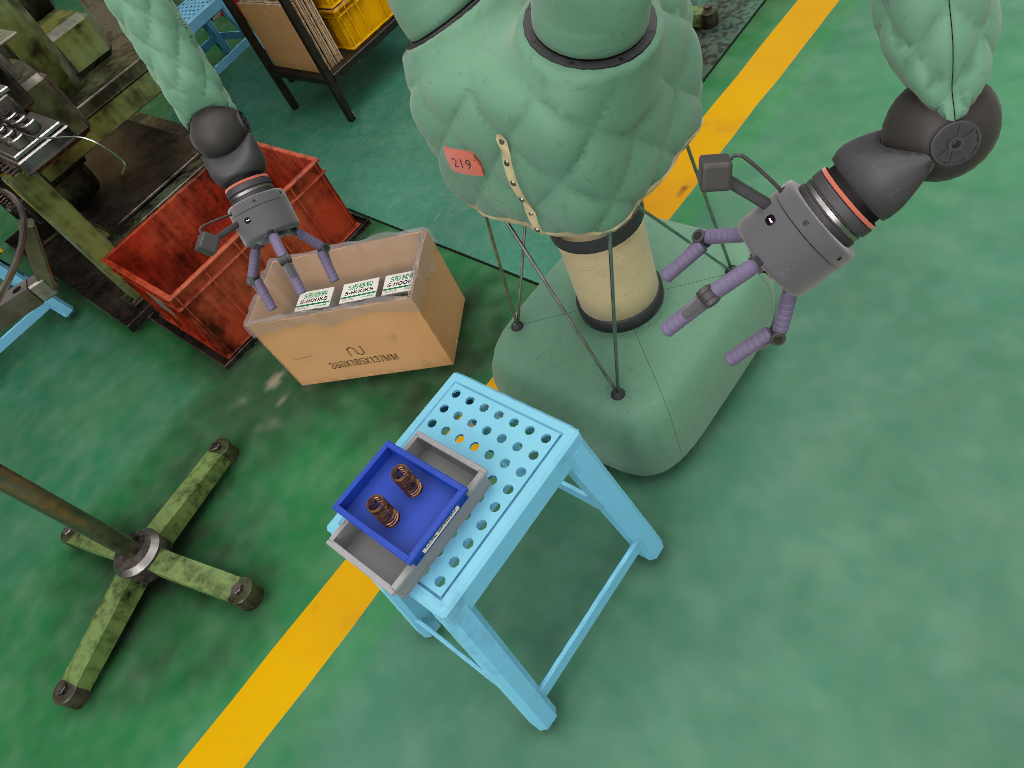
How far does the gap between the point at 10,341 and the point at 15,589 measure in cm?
98.1

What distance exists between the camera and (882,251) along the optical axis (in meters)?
1.535

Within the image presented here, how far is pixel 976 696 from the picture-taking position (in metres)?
1.027

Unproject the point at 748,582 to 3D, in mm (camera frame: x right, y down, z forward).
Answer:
(407, 342, 1224)

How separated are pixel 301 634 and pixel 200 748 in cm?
27.1

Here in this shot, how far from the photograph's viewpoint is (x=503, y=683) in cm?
104.5

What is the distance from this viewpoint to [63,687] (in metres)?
1.493

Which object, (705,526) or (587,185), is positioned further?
(705,526)

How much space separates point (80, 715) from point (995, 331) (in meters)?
2.008

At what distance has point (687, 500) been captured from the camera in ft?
4.421

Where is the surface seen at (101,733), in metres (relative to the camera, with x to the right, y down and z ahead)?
(-0.848, 0.722, 1.469)

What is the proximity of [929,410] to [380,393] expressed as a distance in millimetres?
1193

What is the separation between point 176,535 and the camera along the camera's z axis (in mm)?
1676

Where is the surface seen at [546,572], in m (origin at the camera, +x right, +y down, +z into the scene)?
(0.066, 0.360, 1.356)

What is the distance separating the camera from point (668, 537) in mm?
1317

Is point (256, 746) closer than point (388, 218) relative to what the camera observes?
Yes

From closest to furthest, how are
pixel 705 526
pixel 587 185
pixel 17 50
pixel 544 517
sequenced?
pixel 587 185
pixel 705 526
pixel 544 517
pixel 17 50

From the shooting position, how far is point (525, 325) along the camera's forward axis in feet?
4.838

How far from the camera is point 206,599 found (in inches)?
62.27

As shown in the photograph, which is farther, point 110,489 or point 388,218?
point 388,218

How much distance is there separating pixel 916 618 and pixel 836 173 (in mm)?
858

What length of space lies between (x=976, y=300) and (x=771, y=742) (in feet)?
3.059

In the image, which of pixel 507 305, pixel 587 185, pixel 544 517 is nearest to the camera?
pixel 587 185
